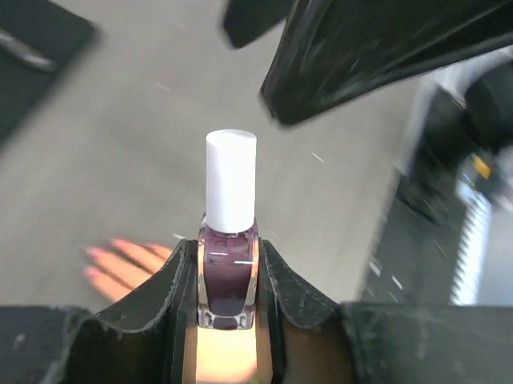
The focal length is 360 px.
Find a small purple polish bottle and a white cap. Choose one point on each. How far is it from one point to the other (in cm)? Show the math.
Small purple polish bottle: pixel (228, 234), depth ≈ 11.6 cm
White cap: pixel (229, 146), depth ≈ 10.3 cm
Offset across the image ≈ 2.6 cm
Depth offset = 11.6 − 10.3 = 1.3 cm
Distance = √(offset across the image² + depth offset²) = √(2.6² + 1.3²) = 2.9 cm
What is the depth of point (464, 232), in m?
0.426
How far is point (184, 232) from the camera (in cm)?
35.0
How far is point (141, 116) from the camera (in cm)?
38.3
